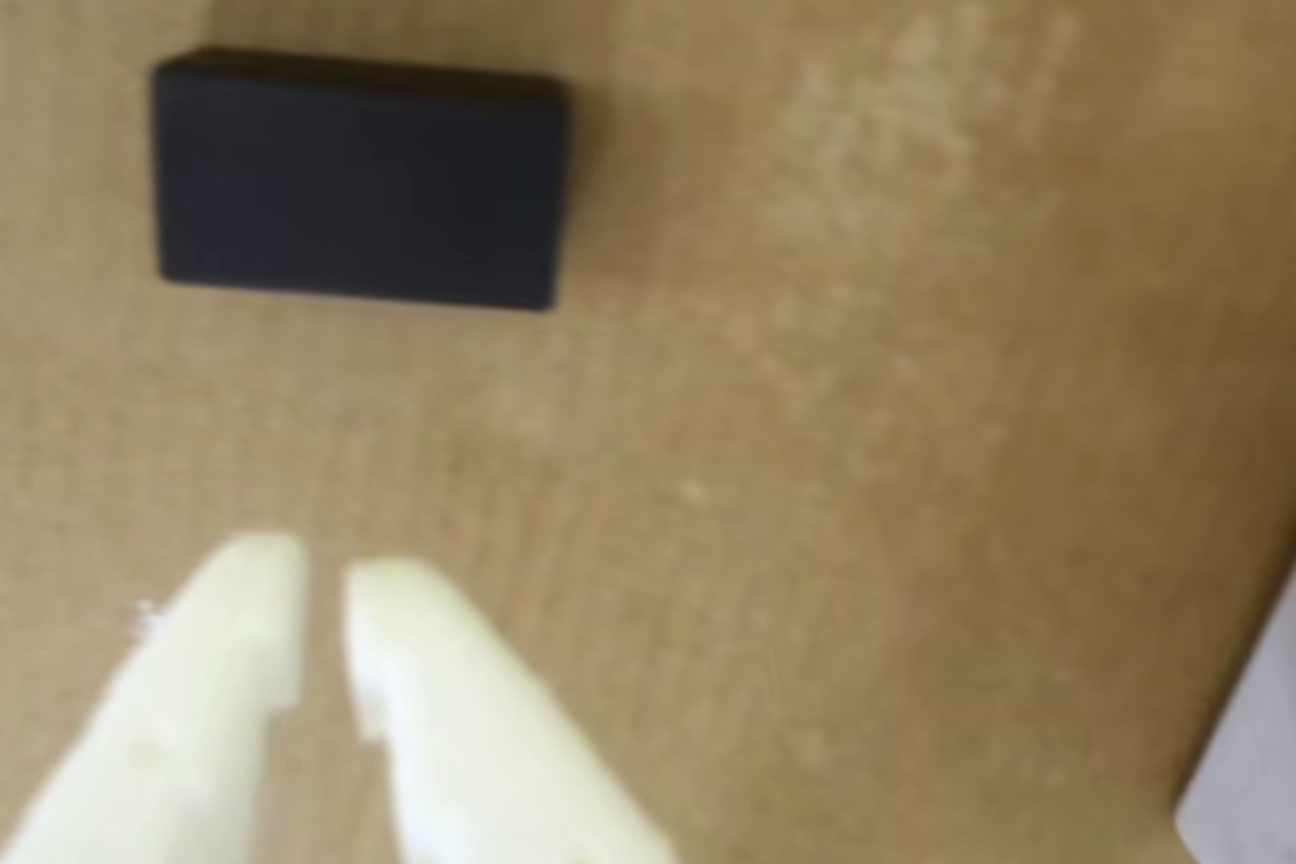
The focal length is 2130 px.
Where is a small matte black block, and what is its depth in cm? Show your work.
Position in the image: (309, 170)
Edges: (155, 162), (560, 192)
Apparent size = sqrt((560 - 155)^2 + (192 - 162)^2) = 406 px
Actual size ≈ 3.4 cm
Depth = focal length * actual size / apparent size = 2130 * 3.4 / 406 = 17.8 cm
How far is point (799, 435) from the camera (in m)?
0.207
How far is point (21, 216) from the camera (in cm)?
19.7
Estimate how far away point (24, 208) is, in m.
0.196
